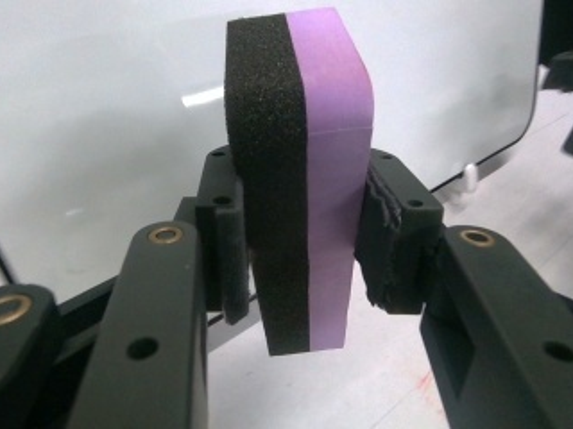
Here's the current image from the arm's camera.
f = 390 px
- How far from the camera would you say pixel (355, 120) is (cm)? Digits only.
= 8.7
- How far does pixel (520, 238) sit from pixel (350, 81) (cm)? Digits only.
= 28.8
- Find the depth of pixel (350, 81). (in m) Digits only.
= 0.086
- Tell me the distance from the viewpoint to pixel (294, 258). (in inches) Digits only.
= 4.2
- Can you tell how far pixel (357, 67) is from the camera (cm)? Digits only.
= 8.9
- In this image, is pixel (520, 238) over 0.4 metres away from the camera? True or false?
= False.
